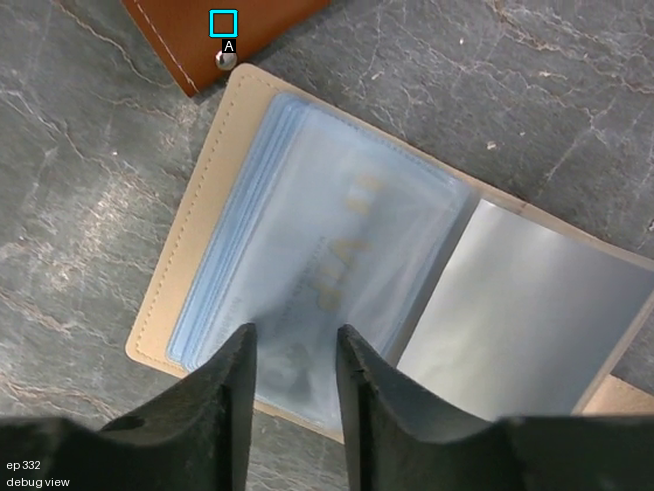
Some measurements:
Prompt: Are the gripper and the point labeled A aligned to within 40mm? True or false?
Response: false

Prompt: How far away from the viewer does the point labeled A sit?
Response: 127mm

